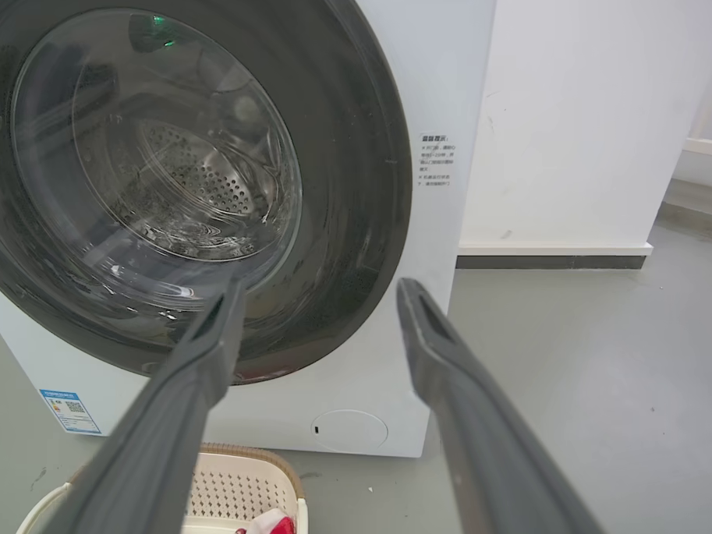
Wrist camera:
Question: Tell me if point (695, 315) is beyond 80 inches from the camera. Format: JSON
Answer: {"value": false}

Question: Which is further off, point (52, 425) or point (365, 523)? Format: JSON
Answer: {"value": "point (52, 425)"}

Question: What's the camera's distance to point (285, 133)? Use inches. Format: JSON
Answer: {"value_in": 13.2}

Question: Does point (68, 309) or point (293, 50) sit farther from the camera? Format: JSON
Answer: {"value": "point (68, 309)"}

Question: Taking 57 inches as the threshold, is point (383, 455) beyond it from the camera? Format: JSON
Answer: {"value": false}

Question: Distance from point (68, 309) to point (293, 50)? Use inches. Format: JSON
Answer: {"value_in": 15.6}

